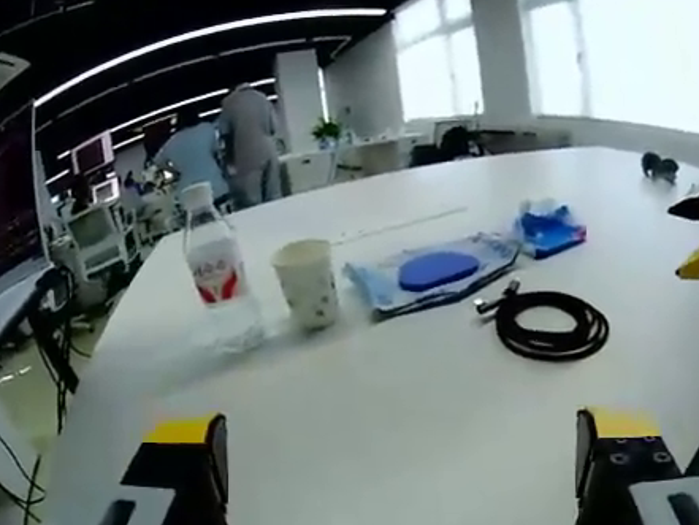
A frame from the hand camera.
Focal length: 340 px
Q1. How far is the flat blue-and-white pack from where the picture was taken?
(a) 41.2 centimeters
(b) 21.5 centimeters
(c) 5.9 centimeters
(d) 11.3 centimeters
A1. a

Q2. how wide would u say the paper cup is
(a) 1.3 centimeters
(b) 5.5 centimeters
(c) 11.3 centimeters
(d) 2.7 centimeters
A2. b

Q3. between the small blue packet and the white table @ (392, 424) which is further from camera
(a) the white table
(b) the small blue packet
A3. b

